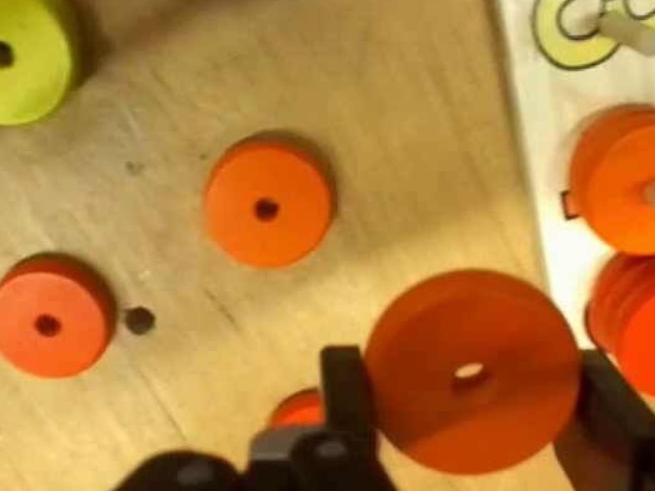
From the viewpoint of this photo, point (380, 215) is 27.3 cm away.
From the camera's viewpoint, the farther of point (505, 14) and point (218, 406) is point (218, 406).
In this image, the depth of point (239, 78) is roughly 25.7 cm.
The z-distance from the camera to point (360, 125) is 26.3 cm.
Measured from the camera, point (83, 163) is 26.3 cm away.
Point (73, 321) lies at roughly 26.9 cm from the camera.
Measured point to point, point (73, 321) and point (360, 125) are 10.2 cm apart.
